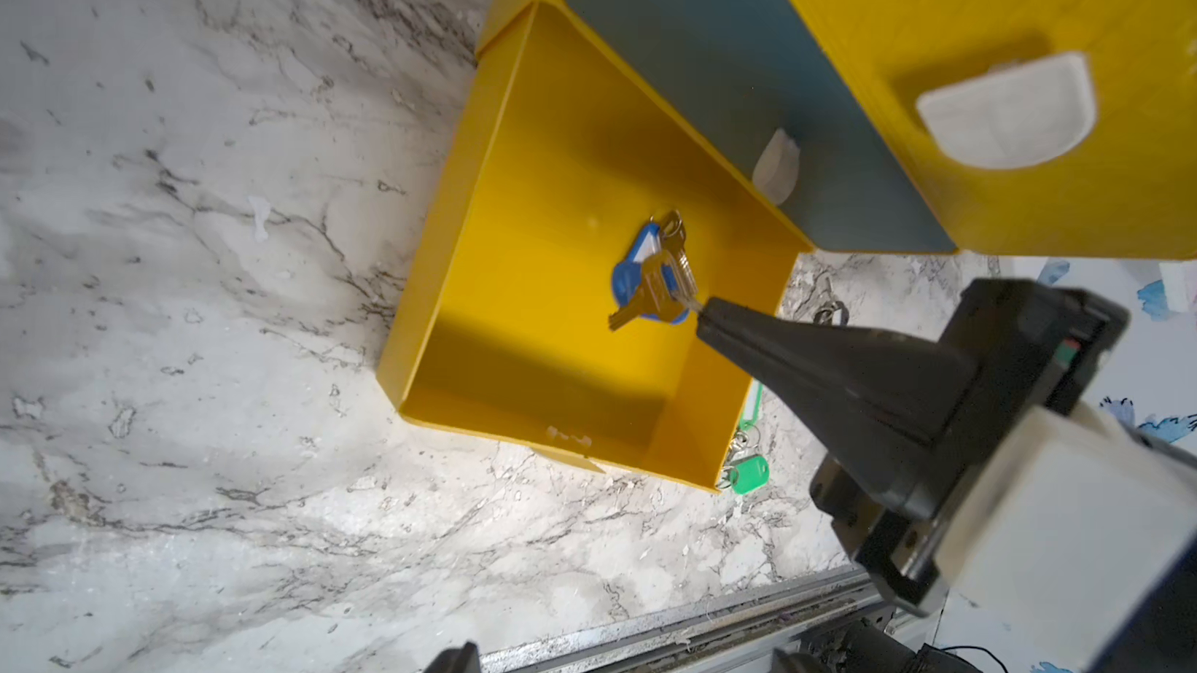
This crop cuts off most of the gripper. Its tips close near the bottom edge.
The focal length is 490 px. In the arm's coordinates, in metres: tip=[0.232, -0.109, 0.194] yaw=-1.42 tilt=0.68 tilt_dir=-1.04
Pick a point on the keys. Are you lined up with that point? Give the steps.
Keys: at (653, 278)
Going straight down, the gripper lands at: (395, 429)
Gap right in the image ≈ 0.075 m
Gap up in the image ≈ 0.067 m
Image right, in the arm's axes = (cos(yaw), sin(yaw)) = (cos(-1.42), sin(-1.42)) = (0.150, -0.989)
Image up, in the arm's axes = (-sin(yaw), cos(yaw)) = (0.989, 0.150)
Move = gap right × image right + gap up × image up = 0.075 × (0.150, -0.989) + 0.067 × (0.989, 0.150) = (0.078, -0.064) m
New position = tip + move = (0.232, -0.109) + (0.078, -0.064) = (0.310, -0.173) m
Distance to move = √(0.078² + (-0.064)²) = 0.101 m
Lined up (within 0.02 m)? 0.101 ≥ 0.02, so no
